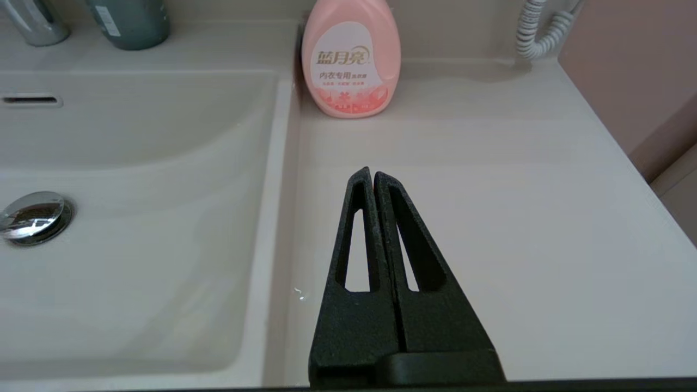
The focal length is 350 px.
### Guess how far point [514, 81] is from the lens.
(a) 26.0 cm
(b) 47.1 cm
b

### Determine whether point [264, 319] is positioned farther from the camera than point [506, 289].
(a) Yes
(b) No
b

### What depth does the camera see point [129, 183] at?
(a) 43.5 cm
(b) 20.0 cm
a

### Is point [665, 98] nearer than 30 cm to the camera or not?
(a) No
(b) Yes
a

### Estimate how far from the lens point [219, 334] is.
(a) 42.4 cm
(b) 29.7 cm
b

